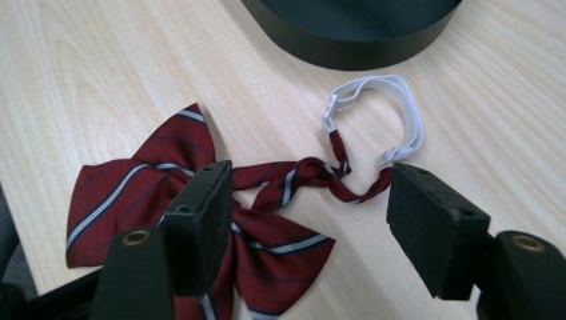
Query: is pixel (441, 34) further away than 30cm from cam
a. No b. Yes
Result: a.
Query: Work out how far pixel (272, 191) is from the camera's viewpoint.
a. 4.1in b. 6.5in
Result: b.
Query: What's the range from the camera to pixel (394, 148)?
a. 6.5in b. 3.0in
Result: a.
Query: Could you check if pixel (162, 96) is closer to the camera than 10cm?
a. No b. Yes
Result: a.
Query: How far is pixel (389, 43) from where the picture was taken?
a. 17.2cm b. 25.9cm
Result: a.
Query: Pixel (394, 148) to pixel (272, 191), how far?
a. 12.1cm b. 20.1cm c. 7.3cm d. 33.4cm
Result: c.
